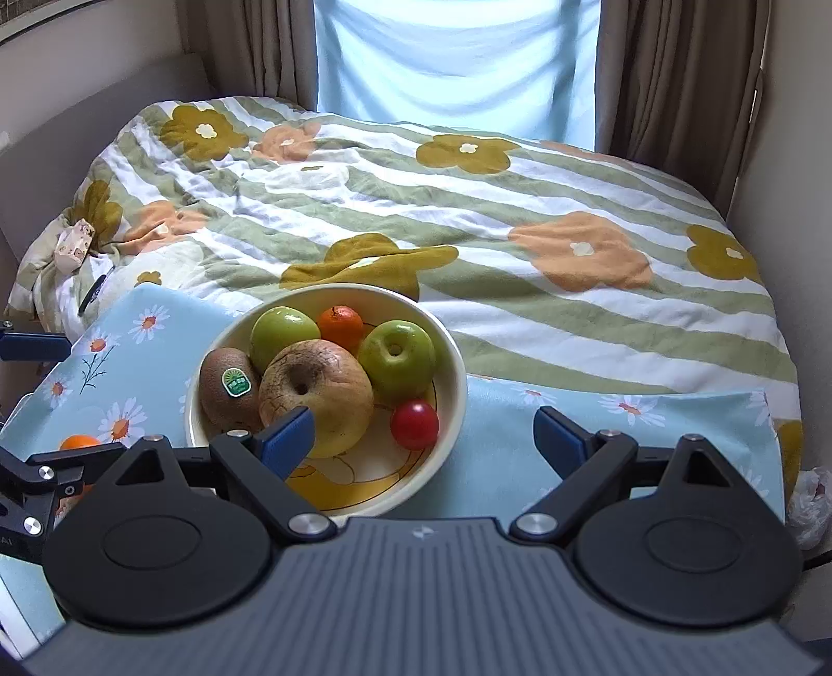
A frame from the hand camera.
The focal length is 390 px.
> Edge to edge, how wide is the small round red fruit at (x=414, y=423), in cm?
3.0 centimetres
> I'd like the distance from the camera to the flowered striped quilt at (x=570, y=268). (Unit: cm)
63.4 centimetres
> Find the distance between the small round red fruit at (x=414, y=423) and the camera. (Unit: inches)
9.1 inches
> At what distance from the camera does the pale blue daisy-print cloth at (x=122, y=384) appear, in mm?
283 millimetres
